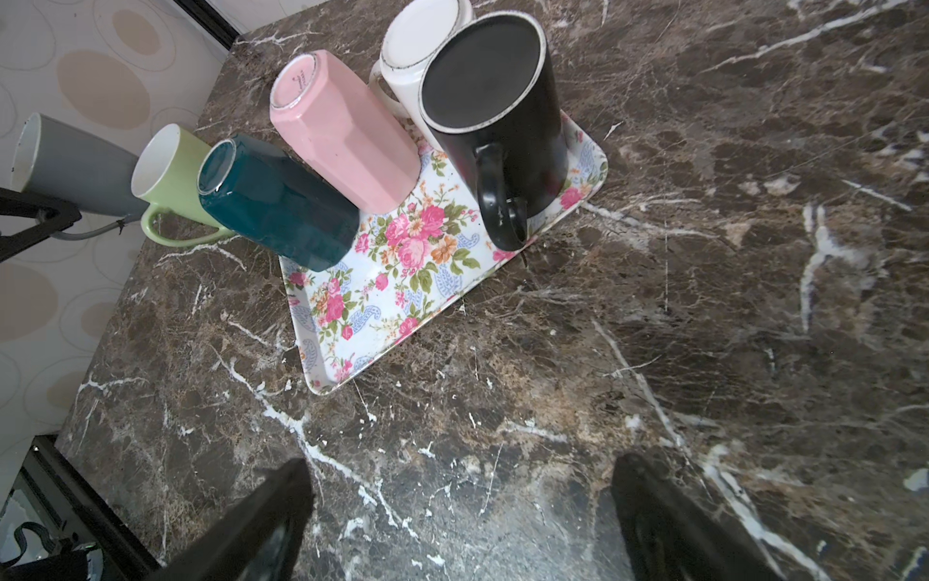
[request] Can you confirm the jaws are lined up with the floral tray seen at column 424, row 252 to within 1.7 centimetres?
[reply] No
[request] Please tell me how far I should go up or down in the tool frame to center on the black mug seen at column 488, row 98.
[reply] It's 9.4 centimetres up in the gripper's frame.
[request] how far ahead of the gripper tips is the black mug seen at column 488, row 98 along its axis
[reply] Approximately 14.2 centimetres.
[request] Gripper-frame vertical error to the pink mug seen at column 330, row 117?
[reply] The up/down move of the end effector in its own frame that lines it up with the pink mug seen at column 330, row 117 is 8.4 centimetres up.
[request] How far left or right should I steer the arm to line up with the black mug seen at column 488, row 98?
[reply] 1.6 centimetres right, roughly.
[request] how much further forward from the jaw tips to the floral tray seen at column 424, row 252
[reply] About 20.8 centimetres.
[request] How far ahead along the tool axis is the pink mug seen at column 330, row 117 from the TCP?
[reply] The pink mug seen at column 330, row 117 is 20.2 centimetres ahead.
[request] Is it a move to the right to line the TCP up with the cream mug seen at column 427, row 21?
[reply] No
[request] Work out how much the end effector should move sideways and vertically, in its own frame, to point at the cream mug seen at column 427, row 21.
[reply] The gripper should go 2.4 centimetres left and 14.5 centimetres up.
